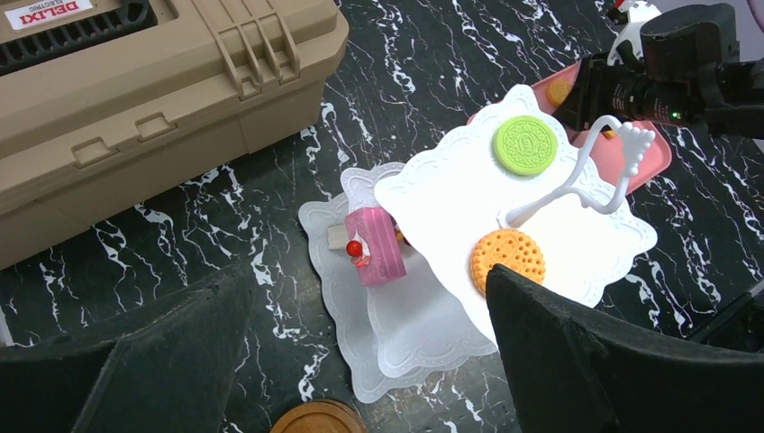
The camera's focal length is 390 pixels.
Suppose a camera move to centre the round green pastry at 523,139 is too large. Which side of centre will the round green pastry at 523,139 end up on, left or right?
left
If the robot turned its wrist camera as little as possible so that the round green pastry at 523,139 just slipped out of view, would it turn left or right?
left
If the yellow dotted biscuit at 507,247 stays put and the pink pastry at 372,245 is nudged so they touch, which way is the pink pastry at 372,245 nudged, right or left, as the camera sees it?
right
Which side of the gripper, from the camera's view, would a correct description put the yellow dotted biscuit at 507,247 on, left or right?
right
